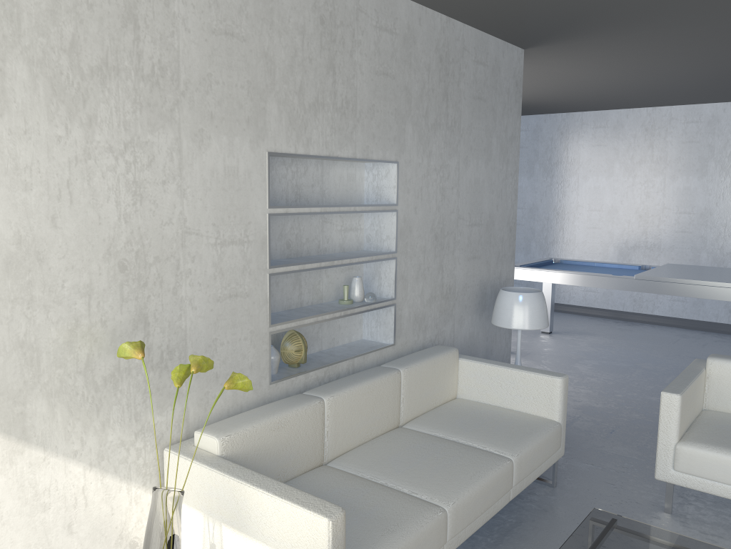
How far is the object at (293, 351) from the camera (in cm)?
298.1
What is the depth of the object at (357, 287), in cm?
332.9
